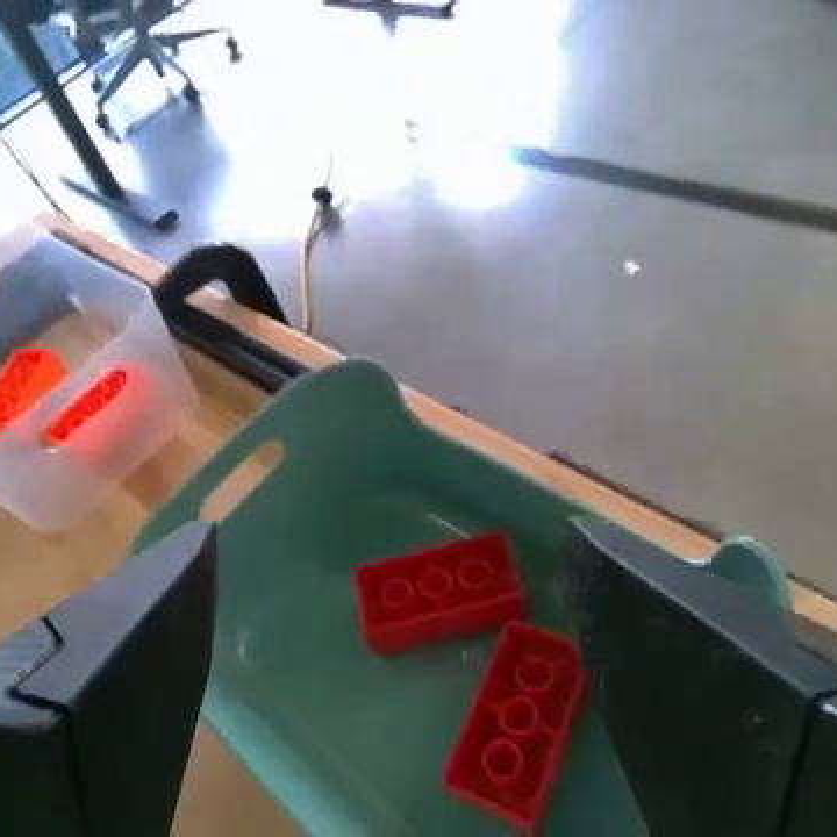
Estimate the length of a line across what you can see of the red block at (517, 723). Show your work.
Physical size ≈ 3.5 cm
Edge pixels: (474, 706), (569, 744)
Size in pixels = √((569 − 474)² + (744 − 706)²) = 102 px
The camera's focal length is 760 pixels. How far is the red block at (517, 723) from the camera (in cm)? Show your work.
Depth = focal length × physical size ÷ size in pixels = 760 × 3.5 ÷ 102 = 26.1 cm
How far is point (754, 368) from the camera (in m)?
1.351
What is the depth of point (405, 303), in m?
1.786
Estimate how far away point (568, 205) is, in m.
1.845
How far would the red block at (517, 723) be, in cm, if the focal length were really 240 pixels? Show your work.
Depth = focal length × physical size ÷ size in pixels = 240 × 3.5 ÷ 102 = 8.2 cm
